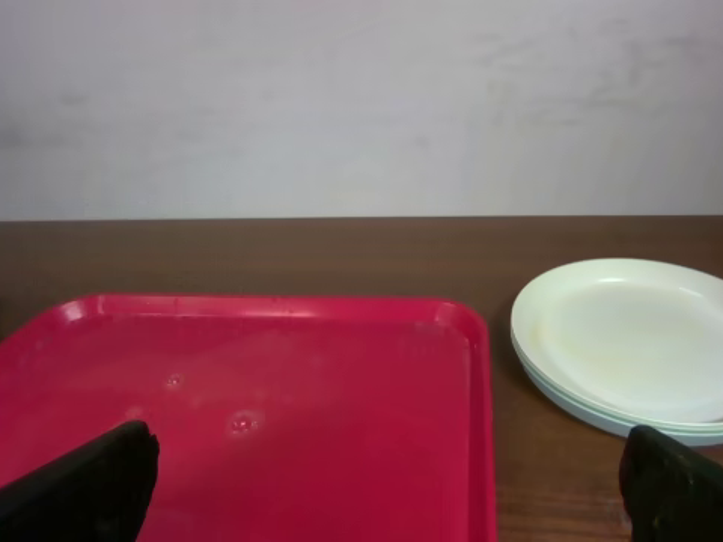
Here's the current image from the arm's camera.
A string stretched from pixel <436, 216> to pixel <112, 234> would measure 44.3 centimetres.
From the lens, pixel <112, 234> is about 68.6 centimetres away.
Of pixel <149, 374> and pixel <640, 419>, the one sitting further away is pixel <149, 374>.
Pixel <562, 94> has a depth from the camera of 52.8 centimetres.
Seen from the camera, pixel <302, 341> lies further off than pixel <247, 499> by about 12.9 centimetres.
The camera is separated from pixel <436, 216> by 63.1 centimetres.
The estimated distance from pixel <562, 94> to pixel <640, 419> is 37.7 centimetres.
